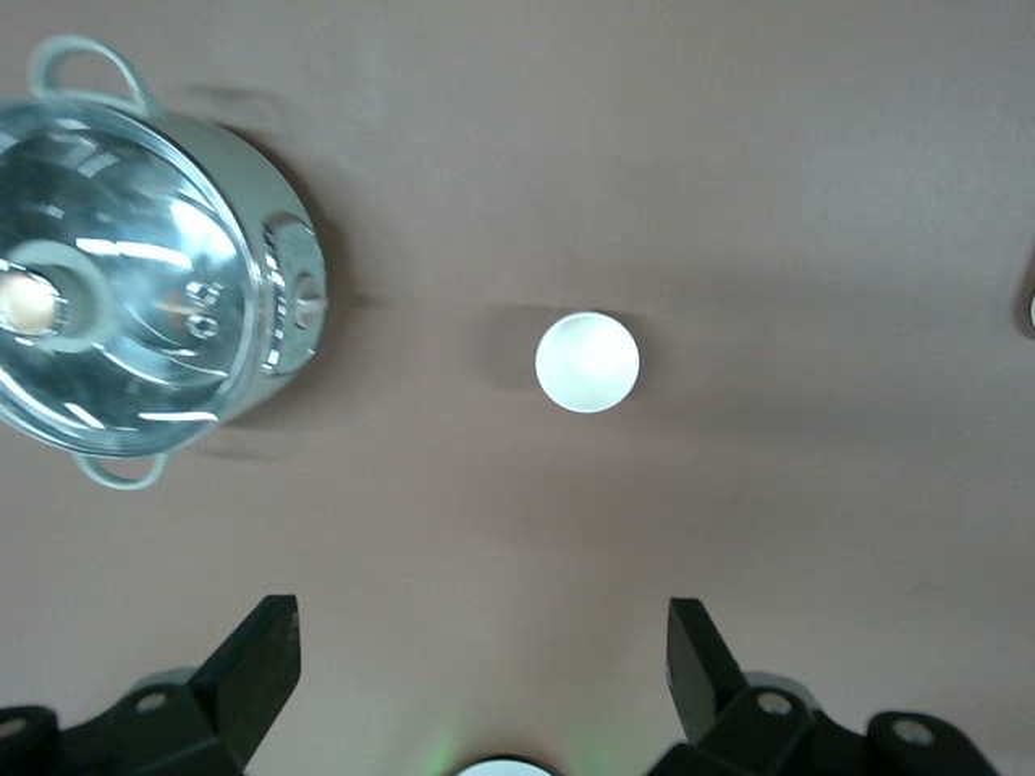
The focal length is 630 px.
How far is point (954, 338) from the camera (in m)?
0.536
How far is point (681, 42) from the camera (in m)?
0.480
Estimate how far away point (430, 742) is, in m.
0.692
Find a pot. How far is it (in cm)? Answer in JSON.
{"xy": [164, 278], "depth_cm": 48.8}
